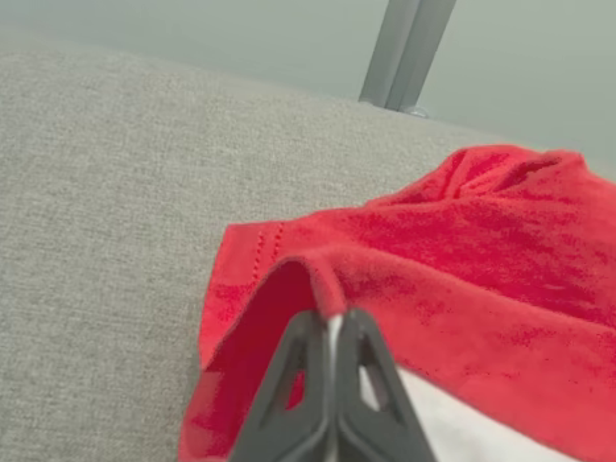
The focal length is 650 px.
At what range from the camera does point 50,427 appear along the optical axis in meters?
0.167

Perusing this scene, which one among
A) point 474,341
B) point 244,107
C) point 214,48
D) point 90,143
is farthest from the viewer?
point 214,48

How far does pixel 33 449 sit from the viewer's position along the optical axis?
0.161m

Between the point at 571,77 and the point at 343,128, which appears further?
the point at 571,77

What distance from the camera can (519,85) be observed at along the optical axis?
75.2cm

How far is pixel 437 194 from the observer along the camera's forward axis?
0.670 ft

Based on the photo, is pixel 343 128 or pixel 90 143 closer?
pixel 90 143

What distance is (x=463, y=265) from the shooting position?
0.173 metres

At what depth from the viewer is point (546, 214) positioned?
0.177 meters

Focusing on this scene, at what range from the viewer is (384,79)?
2.409 feet

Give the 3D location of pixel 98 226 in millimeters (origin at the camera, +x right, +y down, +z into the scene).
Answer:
(-76, -1, 235)

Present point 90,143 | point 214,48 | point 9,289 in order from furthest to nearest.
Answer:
point 214,48 → point 90,143 → point 9,289

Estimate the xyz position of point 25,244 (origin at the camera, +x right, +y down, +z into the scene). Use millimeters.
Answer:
(-95, 5, 218)

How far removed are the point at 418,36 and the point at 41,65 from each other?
0.474m

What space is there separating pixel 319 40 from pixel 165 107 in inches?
16.33

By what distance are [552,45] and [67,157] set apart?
2.012 feet

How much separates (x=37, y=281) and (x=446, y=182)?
0.135m

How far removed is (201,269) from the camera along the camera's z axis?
22.9cm

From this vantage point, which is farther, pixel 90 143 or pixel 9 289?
pixel 90 143

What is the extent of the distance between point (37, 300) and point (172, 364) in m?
0.048

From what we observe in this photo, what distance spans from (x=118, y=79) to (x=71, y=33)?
0.390m

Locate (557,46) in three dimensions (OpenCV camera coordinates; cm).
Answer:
(27.5, -20.2, 72.8)

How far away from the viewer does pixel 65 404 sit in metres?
0.173
